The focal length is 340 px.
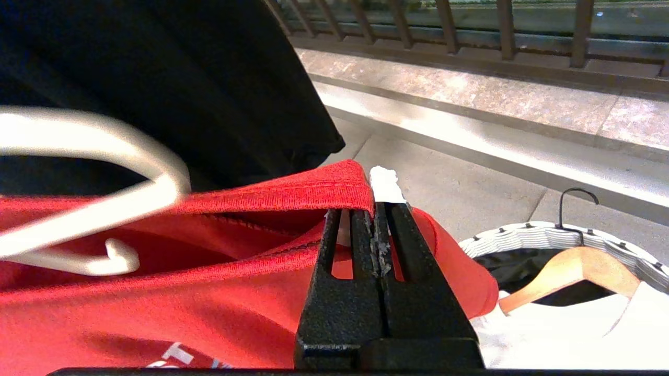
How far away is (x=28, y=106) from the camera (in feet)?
1.063

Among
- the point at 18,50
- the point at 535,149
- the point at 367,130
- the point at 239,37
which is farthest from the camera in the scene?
the point at 367,130

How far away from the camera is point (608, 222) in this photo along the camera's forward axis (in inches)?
29.80

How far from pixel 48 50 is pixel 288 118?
27.1 cm

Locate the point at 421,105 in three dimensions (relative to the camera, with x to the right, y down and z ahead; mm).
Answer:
(223, -219, 904)

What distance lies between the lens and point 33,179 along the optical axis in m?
0.354

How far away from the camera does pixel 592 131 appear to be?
61.9 cm

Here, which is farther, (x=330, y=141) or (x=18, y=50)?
(x=330, y=141)

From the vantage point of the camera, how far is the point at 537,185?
0.836 metres

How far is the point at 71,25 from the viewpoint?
1.030ft

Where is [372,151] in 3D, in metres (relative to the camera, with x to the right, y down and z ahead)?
(0.123, -0.128, 1.205)

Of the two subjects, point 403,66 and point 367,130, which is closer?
point 403,66

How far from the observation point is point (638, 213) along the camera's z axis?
719 millimetres

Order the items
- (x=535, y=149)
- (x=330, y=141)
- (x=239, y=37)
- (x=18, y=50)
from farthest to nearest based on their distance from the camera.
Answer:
(x=535, y=149) > (x=330, y=141) > (x=239, y=37) > (x=18, y=50)

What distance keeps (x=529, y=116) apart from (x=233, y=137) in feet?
1.947

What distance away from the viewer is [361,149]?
1.240 m

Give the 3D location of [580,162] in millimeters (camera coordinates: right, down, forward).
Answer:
(541, -54, 748)

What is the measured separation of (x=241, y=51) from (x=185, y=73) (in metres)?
0.075

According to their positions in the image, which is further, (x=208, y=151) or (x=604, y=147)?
(x=604, y=147)

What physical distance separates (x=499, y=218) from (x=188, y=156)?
2.426ft

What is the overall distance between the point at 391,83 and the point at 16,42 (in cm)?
79.4

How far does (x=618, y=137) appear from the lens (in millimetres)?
593

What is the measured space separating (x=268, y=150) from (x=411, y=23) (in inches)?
23.59
